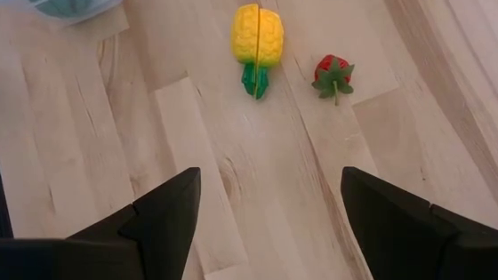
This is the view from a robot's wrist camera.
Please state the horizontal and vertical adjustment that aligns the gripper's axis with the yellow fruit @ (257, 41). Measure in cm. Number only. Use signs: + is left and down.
+0.4, -3.9
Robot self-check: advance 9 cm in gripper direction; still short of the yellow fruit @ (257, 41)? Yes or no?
yes
